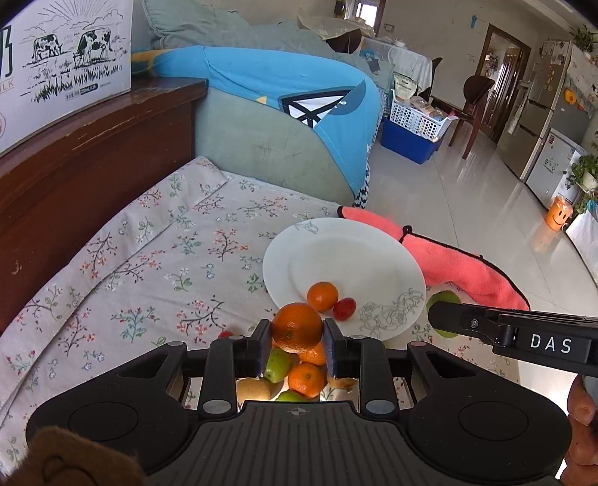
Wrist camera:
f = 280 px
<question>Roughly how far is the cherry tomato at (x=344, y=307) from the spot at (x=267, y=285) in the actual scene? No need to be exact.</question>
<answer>~9 centimeters</answer>
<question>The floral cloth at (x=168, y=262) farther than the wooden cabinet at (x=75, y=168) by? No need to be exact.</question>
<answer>~10 centimeters</answer>
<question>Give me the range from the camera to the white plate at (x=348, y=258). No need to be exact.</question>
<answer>~37 centimeters</answer>
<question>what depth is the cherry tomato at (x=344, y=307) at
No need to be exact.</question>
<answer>~29 centimeters</answer>
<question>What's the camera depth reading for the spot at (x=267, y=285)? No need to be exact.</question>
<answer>~31 centimeters</answer>
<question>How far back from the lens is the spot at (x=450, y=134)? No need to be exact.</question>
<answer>~235 centimeters</answer>
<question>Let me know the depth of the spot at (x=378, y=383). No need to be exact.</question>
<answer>~7 centimeters</answer>
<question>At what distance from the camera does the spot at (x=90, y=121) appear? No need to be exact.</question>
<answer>~21 centimeters</answer>
